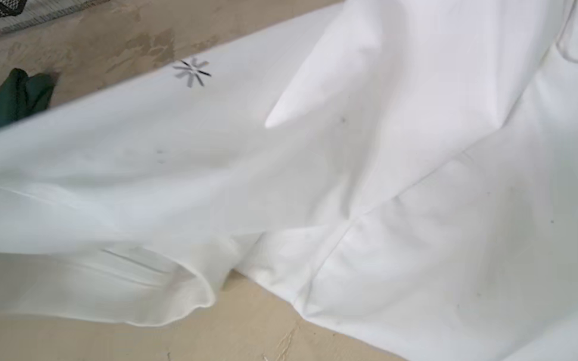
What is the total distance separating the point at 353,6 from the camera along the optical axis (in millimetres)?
199

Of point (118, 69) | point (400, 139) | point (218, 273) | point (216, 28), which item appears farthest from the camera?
point (118, 69)

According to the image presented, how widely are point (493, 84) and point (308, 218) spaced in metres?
0.138

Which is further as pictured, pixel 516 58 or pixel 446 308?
pixel 446 308

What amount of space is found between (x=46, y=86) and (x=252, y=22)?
0.272 m

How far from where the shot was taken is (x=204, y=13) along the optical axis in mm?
470

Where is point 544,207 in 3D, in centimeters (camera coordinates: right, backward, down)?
(15.3, -21.2, 1.5)

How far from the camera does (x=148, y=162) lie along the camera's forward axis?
201 millimetres

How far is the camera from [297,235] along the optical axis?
0.284 metres

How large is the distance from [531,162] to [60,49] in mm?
577

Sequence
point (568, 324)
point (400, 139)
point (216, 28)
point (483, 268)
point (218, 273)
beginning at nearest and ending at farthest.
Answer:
1. point (568, 324)
2. point (483, 268)
3. point (400, 139)
4. point (218, 273)
5. point (216, 28)

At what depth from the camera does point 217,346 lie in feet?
0.983

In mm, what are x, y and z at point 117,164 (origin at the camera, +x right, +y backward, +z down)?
(-70, -199, -6)

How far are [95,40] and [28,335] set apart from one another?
0.318 meters

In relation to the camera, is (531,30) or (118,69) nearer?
(531,30)

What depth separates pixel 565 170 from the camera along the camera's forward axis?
21.3cm

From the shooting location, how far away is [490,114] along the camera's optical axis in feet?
0.753

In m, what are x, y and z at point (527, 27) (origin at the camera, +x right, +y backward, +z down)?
(0.124, -0.187, -0.076)

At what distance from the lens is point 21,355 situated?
0.398 metres

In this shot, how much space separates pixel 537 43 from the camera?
192 mm

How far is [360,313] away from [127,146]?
15.5 cm

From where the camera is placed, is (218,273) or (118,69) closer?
(218,273)

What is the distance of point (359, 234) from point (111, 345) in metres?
0.210
